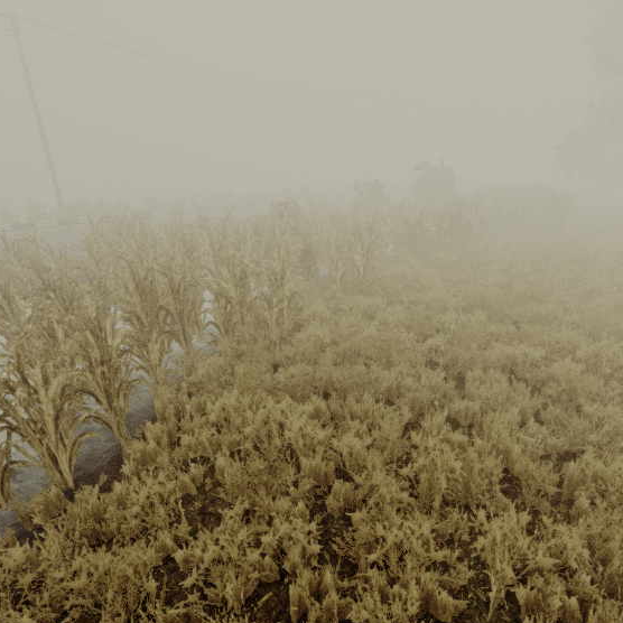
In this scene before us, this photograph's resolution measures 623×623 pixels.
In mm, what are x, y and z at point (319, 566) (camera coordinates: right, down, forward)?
(76, 2017, 2942)

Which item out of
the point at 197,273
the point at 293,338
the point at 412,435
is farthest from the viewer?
the point at 197,273

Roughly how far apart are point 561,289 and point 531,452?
6256mm

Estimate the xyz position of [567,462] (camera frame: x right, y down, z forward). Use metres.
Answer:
(2.79, 1.63, 3.85)

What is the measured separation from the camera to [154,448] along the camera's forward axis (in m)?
4.29

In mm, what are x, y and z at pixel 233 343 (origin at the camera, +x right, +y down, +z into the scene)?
(-1302, 527, 6171)

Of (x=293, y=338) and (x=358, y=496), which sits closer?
(x=358, y=496)

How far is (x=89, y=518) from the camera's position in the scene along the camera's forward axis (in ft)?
11.8

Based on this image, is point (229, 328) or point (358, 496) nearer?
point (358, 496)

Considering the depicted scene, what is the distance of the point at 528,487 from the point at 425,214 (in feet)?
42.4

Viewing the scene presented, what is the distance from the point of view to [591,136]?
77.0 feet

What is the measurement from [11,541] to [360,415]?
143 inches

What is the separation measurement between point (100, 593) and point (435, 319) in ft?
19.7

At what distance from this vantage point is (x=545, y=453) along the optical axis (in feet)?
13.7

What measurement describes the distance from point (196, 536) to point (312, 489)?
1.15 meters

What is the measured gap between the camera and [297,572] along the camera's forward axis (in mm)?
2746

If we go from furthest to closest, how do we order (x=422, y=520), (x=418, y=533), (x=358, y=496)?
(x=358, y=496), (x=422, y=520), (x=418, y=533)

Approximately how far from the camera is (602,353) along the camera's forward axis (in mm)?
5065

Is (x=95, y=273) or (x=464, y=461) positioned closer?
(x=464, y=461)

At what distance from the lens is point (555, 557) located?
2953mm

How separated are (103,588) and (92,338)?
3005mm

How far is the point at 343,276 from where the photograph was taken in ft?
29.5
